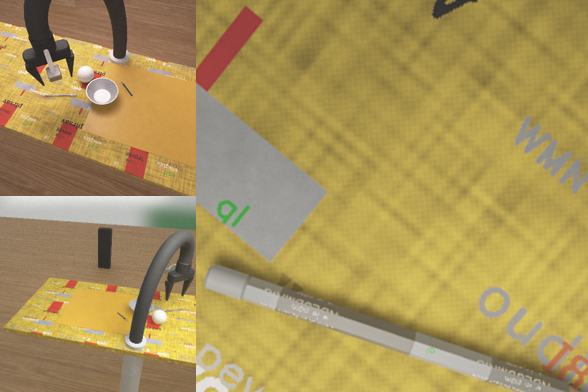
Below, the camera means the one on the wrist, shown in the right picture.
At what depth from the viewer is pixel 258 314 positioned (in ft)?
0.63

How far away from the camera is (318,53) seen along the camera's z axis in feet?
0.61

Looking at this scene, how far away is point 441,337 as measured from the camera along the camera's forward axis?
0.19m

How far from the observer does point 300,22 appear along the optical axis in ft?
0.61

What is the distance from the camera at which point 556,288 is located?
7.62 inches

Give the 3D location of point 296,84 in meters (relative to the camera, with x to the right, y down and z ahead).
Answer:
(-0.031, -0.036, 0.186)

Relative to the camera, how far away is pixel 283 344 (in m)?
0.19

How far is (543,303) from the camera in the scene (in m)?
0.19

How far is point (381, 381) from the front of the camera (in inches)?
7.63

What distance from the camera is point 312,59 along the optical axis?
0.19 meters

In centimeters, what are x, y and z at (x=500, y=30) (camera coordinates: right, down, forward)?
(3.4, -5.2, 18.7)
